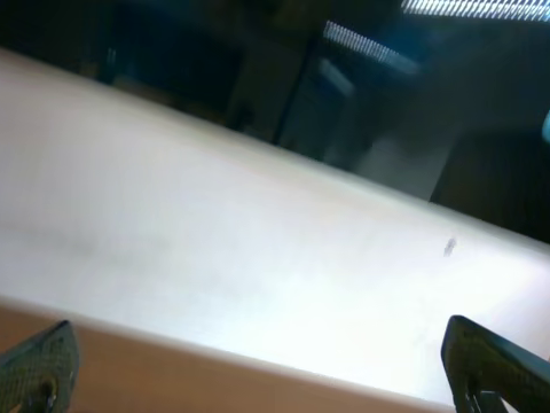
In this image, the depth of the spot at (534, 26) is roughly 27.2 in.
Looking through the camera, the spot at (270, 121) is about 25.0 in away.
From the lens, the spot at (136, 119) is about 23.0 in away.
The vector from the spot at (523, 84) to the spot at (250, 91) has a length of 20.4 in.
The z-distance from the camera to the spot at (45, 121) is 22.1 in.
